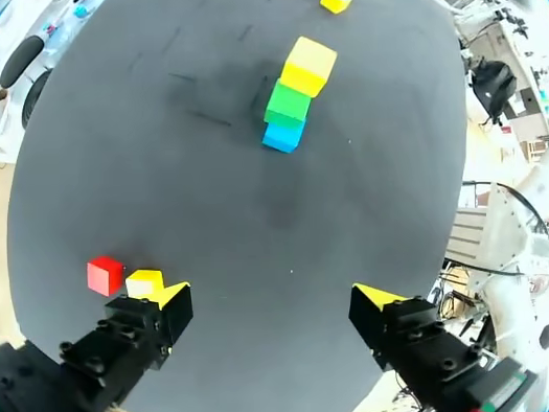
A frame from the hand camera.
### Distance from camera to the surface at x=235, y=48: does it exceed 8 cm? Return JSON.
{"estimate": true}

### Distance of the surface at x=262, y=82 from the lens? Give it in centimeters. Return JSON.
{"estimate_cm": 20.8}

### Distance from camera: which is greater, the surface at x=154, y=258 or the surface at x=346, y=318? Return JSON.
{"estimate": "surface at x=346, y=318"}

